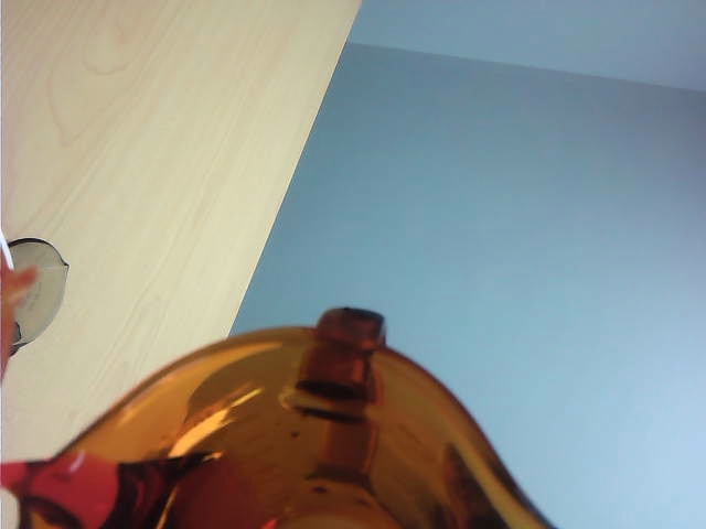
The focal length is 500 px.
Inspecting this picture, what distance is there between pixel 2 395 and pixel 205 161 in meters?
0.279

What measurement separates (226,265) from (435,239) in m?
1.182

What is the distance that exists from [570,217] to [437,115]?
0.770m

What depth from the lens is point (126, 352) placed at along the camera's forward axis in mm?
460

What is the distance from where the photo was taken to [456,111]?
2.073 metres

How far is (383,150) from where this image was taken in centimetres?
205.8

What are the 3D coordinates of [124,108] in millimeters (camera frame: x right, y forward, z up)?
(-180, 387, 118)

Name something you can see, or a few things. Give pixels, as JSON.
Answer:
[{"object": "cup", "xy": [321, 442]}]

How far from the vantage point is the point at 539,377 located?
1.386 metres

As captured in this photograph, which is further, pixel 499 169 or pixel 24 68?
pixel 499 169

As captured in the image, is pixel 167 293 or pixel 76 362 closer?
pixel 76 362

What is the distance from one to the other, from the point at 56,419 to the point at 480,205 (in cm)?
153.7

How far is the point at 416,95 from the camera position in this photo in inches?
87.01

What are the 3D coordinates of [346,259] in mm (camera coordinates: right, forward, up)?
(-44, 1786, 12)

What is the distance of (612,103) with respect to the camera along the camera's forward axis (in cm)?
183.9

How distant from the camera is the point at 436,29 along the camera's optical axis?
7.078 feet

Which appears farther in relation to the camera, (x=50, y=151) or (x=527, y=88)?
(x=527, y=88)

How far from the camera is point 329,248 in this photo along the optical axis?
1.834 meters
